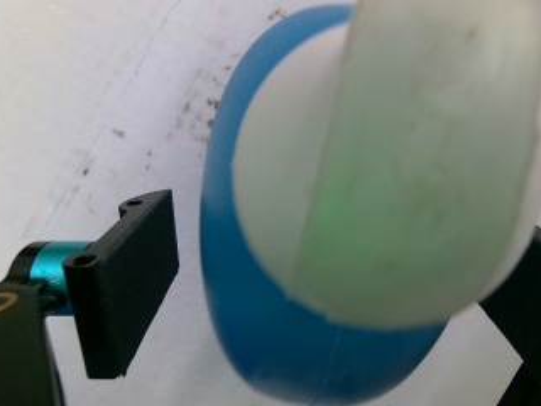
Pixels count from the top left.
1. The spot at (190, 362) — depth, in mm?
That's 227mm.
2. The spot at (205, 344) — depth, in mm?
That's 227mm.
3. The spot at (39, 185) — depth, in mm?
That's 232mm.
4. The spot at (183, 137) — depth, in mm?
That's 230mm.
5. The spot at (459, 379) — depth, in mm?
That's 222mm.
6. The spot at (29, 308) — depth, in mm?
That's 63mm.
